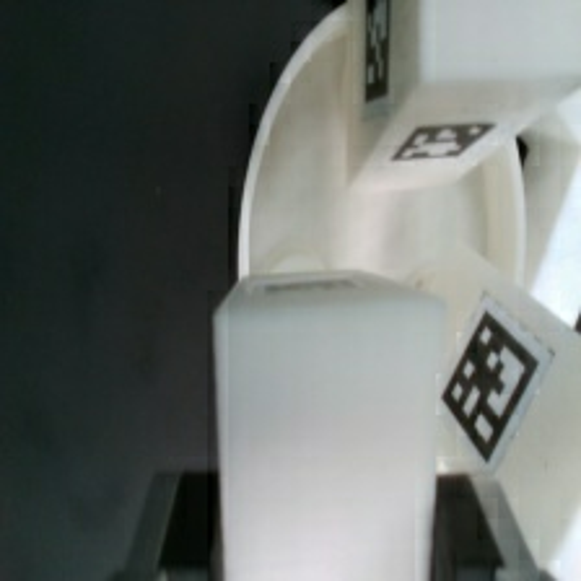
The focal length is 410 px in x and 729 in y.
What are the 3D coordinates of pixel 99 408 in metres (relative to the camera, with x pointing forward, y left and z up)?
(0.162, 0.077, -0.027)

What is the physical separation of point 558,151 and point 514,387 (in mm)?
82

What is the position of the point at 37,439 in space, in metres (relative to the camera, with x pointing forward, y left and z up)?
(0.161, 0.100, -0.034)

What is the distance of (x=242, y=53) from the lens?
155mm

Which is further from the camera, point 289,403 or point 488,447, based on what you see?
point 488,447

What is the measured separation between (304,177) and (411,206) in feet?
0.143

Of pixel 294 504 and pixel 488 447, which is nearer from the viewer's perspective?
pixel 294 504

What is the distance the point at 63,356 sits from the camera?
15.9cm

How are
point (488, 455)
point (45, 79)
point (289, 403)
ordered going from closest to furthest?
point (289, 403), point (488, 455), point (45, 79)

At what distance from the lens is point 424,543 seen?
76 millimetres

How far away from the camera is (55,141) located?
0.496 ft

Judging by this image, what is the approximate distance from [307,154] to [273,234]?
2.1 cm

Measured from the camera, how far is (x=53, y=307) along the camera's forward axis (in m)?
0.157

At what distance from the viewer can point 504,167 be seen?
15.1 centimetres

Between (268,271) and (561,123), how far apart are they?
108 millimetres

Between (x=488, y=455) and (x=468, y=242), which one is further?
(x=468, y=242)

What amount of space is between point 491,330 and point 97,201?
13.7cm

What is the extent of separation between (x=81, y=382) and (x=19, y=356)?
2.3 centimetres

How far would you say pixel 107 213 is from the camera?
15.5 centimetres

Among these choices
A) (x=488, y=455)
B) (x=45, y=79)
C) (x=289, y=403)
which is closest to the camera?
(x=289, y=403)

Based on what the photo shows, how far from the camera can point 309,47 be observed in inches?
5.58

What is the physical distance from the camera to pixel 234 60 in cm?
15.5

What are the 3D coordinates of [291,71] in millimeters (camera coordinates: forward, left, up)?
(143, 1, 42)
